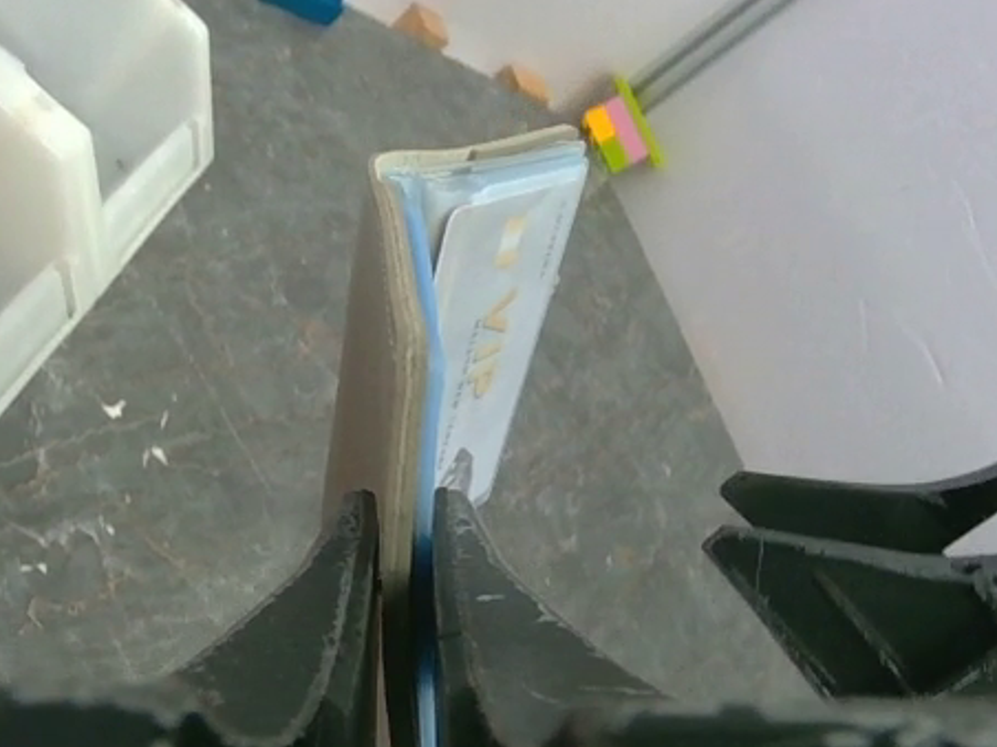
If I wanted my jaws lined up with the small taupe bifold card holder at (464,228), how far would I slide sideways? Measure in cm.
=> Right: 1.0 cm.
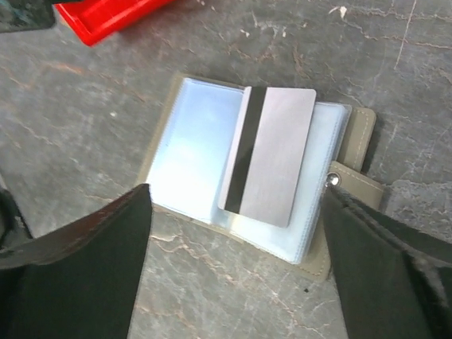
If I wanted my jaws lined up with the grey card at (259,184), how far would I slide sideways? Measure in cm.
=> Right: 1.4 cm.
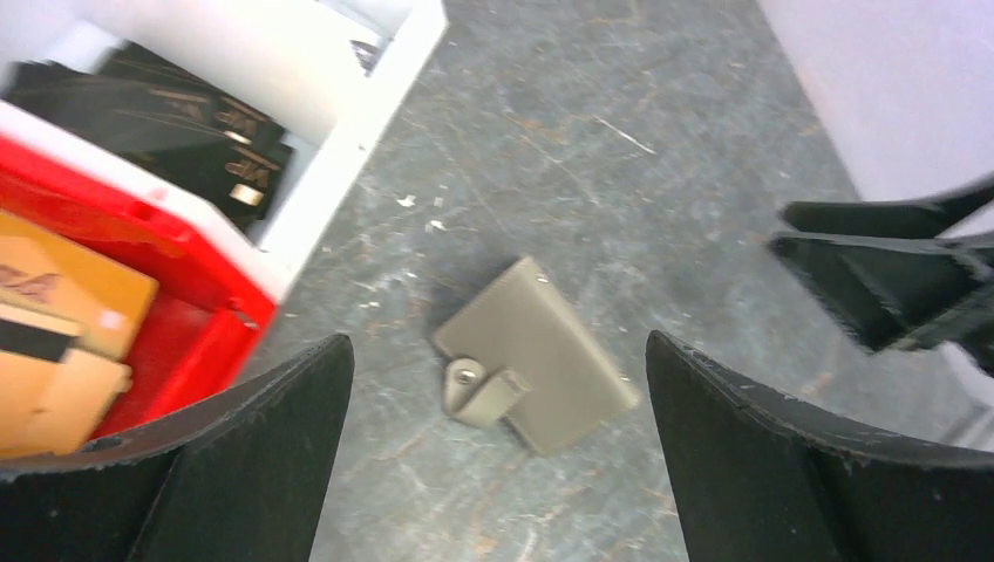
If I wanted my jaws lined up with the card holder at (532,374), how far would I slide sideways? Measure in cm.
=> Right: 1.8 cm.
